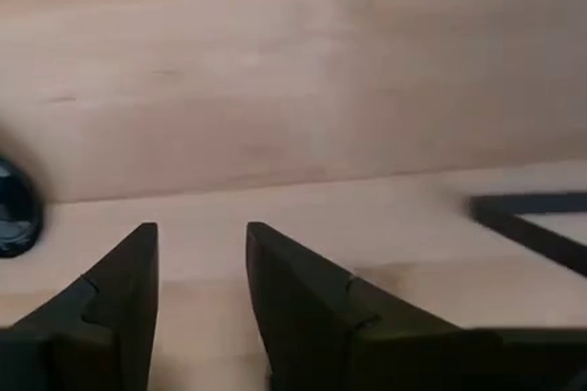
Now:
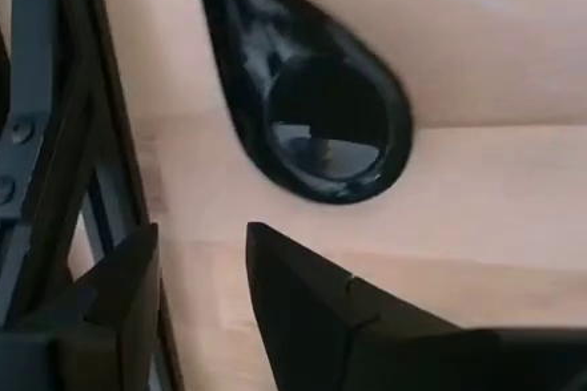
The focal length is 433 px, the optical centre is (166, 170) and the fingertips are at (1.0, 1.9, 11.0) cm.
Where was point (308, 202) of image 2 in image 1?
out of view
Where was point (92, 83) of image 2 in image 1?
out of view
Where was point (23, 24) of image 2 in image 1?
out of view
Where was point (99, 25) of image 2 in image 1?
out of view
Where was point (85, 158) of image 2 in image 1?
out of view
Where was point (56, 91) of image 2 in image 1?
out of view
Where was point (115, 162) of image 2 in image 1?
out of view
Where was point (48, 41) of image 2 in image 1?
out of view
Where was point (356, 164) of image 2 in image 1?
[14, 229]
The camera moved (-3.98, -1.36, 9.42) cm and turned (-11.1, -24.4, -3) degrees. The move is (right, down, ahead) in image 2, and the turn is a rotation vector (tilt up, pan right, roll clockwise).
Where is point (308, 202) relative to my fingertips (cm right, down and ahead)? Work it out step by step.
Match in image 1: out of view, so can't triangulate
Depth ≈ 15.5 cm
Right of the camera = (x − centre x) × depth ÷ focal length = (308 − 166) × 15.5 ÷ 433 = 5.1 cm
Down from the camera = (y − centre y) × depth ÷ focal length = (202 − 170) × 15.5 ÷ 433 = 1.1 cm
From the fingertips = (right, down, depth) − fingertips = (5.1, 1.1, 15.5) − (1.0, 1.9, 11.0) = (4.1, -0.8, 4.5) cm
Would closing now pinch that exact spot? no
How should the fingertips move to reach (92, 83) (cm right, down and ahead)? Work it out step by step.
Match in image 1: out of view, so can't triangulate
Depth ≈ 15.2 cm
Right of the camera = (x − centre x) × depth ÷ focal length = (92 − 166) × 15.2 ÷ 433 = -2.6 cm
Down from the camera = (y − centre y) × depth ÷ focal length = (83 − 170) × 15.2 ÷ 433 = -3.1 cm
From the fingertips = (right, down, depth) − fingertips = (-2.6, -3.1, 15.2) − (1.0, 1.9, 11.0) = (-3.6, -5.0, 4.2) cm
Would closing now pinch that exact spot? no
